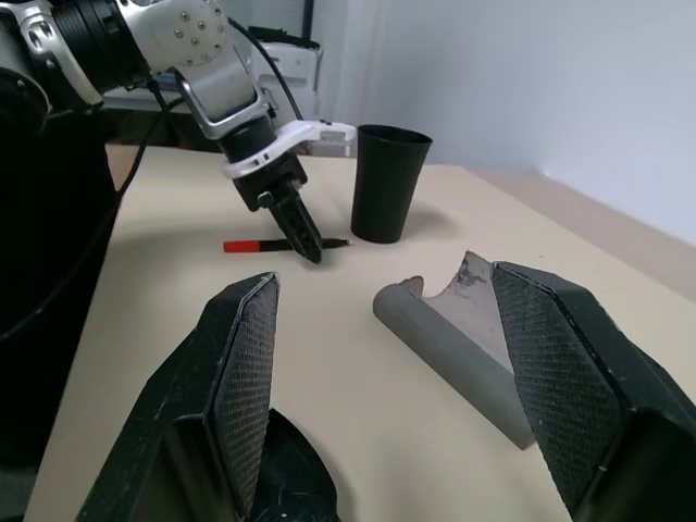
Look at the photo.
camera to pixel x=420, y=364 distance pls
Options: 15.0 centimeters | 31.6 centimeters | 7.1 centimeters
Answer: 31.6 centimeters
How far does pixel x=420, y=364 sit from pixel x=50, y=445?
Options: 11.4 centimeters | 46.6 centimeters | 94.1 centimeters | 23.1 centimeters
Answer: 23.1 centimeters
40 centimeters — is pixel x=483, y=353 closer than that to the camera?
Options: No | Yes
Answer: Yes
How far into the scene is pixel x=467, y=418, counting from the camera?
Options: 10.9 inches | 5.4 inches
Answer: 10.9 inches
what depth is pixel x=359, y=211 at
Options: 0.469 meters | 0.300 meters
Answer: 0.469 meters
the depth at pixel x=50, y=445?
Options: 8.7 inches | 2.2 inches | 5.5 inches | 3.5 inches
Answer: 8.7 inches
